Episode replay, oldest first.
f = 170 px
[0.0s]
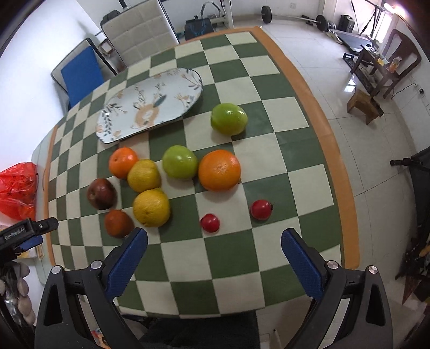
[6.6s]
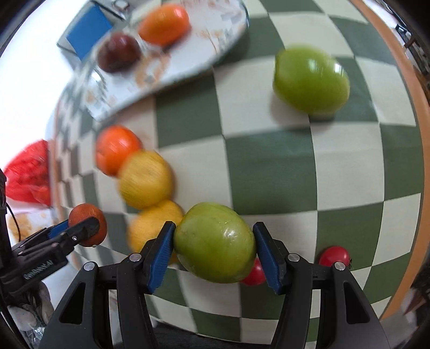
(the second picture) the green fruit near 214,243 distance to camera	8.9 centimeters
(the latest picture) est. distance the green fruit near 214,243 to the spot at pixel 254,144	9.6 centimeters
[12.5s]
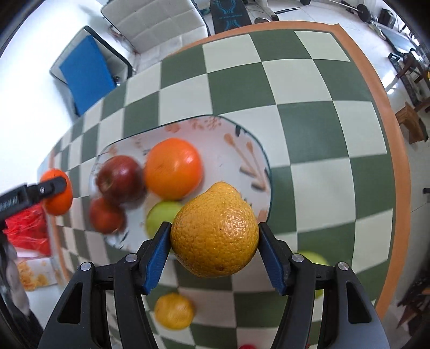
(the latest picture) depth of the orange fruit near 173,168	14.7 centimeters
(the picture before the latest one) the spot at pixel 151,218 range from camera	14.1 centimeters
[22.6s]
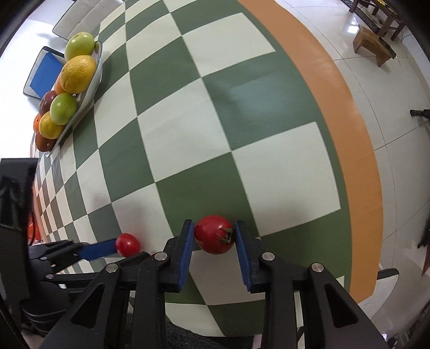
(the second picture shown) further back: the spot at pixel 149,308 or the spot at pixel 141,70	the spot at pixel 149,308
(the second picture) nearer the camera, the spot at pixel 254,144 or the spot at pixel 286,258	the spot at pixel 286,258
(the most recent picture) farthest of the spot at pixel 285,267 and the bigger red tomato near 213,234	the bigger red tomato near 213,234
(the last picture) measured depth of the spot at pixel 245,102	12.5 centimeters
